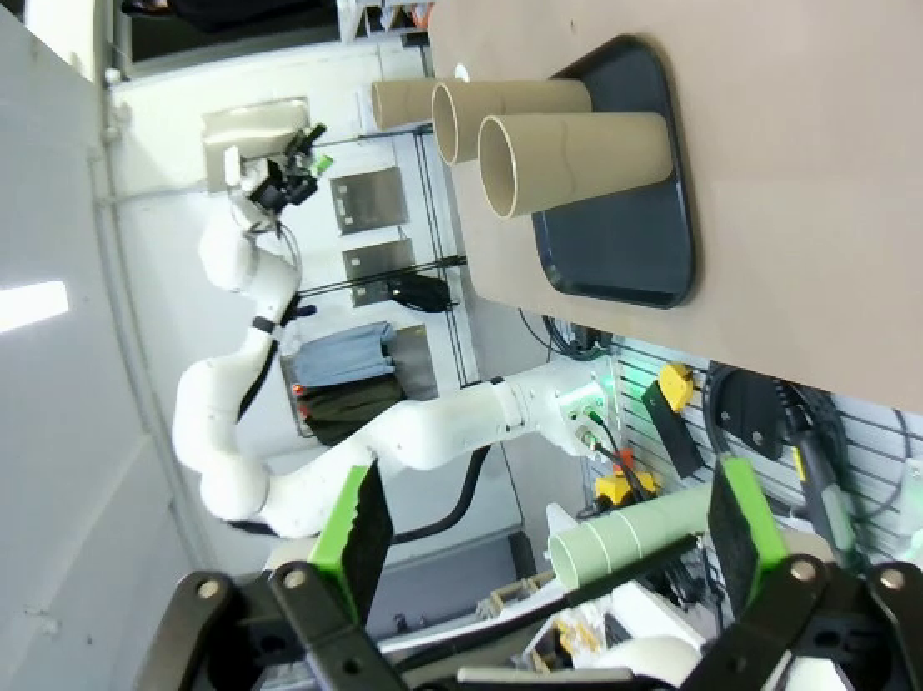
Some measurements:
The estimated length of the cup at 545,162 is 0.167 m.
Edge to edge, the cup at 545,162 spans 0.072 m.
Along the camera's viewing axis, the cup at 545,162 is 0.458 m out.
